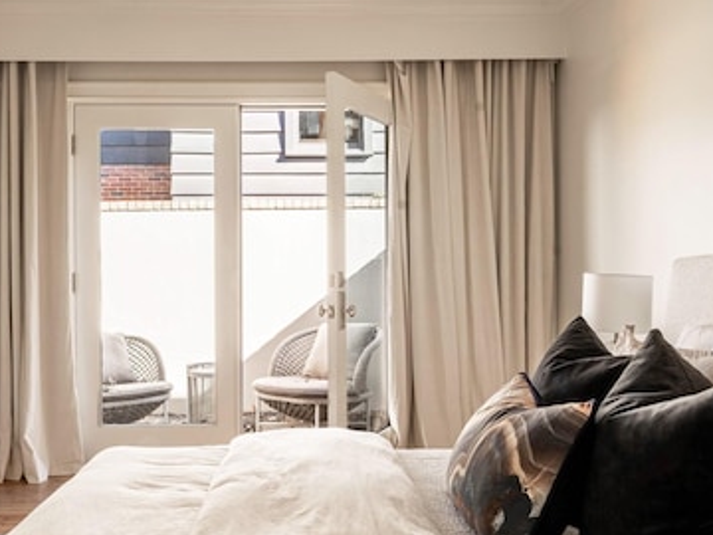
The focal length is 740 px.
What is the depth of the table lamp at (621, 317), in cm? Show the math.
Opposite edges: (617, 273), (617, 353)
Physical span ≈ 31.2 cm
Apparent span = 353 - 273 = 80 px
Depth = focal length · physical span / apparent span = 740 · 31.2 / 80 = 288.6 cm
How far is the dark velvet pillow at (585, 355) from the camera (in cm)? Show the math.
Opposite edges: (596, 333), (538, 405)
Physical span ≈ 22.4 cm
Apparent span = √((596 - 538)² + (405 - 333)²) = 92 px
Depth = focal length · physical span / apparent span = 740 · 22.4 / 92 = 180.2 cm
